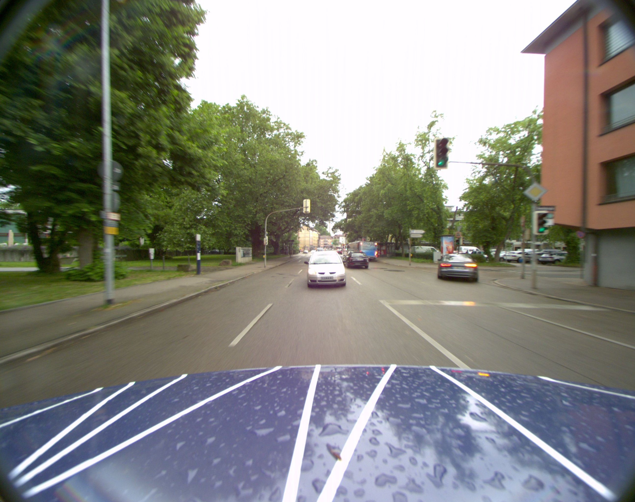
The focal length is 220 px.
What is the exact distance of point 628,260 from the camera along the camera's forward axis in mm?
8344

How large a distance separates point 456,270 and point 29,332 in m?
14.5

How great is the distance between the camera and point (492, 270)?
20.8 meters

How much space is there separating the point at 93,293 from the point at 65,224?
3.92 meters

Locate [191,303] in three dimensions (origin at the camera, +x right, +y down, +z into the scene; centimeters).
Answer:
(-462, 180, 807)

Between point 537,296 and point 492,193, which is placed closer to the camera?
point 537,296

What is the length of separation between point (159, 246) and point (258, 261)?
13050 millimetres

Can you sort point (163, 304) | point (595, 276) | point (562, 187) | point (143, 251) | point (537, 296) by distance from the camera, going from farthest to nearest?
point (143, 251), point (562, 187), point (595, 276), point (537, 296), point (163, 304)

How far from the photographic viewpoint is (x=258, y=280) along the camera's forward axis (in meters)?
13.6

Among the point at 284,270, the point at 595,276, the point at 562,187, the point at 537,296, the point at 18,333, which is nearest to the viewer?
the point at 18,333

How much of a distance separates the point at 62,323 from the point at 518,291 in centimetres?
1520

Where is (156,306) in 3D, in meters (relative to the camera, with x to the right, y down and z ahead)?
(-5.10, 1.66, 7.00)

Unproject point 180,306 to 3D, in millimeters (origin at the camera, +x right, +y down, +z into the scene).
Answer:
(-4754, 1813, 7691)

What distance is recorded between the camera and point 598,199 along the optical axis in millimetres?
8930

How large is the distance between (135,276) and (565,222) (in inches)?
856

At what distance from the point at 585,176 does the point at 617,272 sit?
158 inches

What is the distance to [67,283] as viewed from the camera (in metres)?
9.42

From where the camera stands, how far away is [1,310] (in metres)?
5.79

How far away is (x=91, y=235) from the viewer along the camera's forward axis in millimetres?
9865

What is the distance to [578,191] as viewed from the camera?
9598 mm

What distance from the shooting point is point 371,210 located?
38066mm

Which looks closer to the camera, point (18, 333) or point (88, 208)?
point (18, 333)

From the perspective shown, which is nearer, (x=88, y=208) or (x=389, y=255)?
(x=88, y=208)
